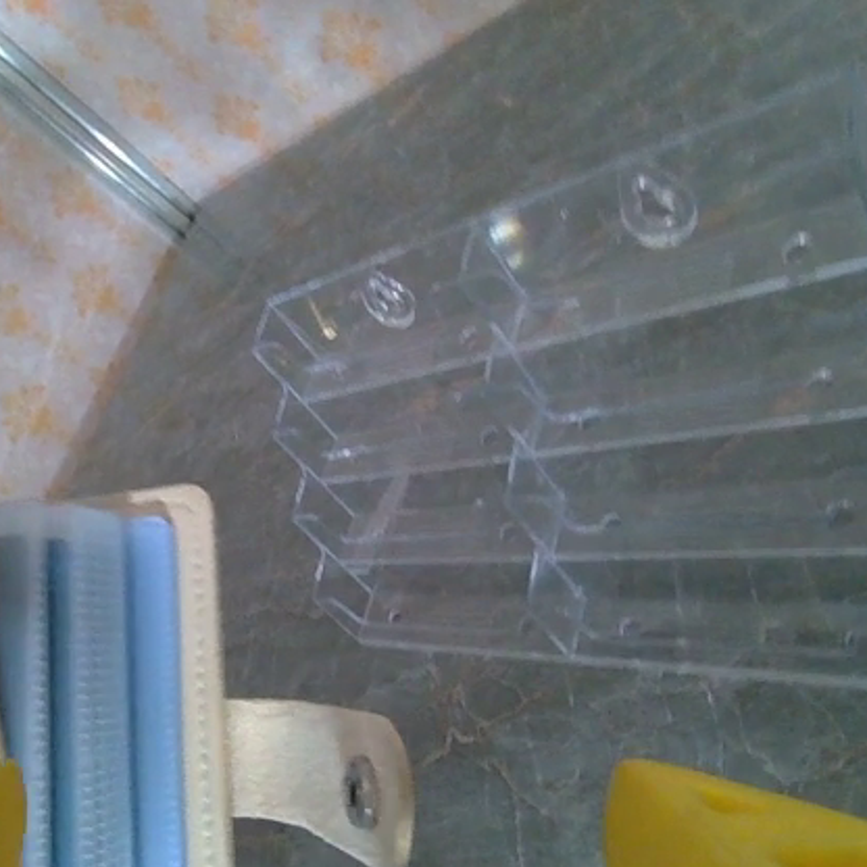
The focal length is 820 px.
What forward advance puts the fingertips level with the credit cards at <88, 730>? I need it in inches. Approx. 1.4 inches.
Is the credit cards at <88, 730> right of the gripper or left of it? My answer: left.
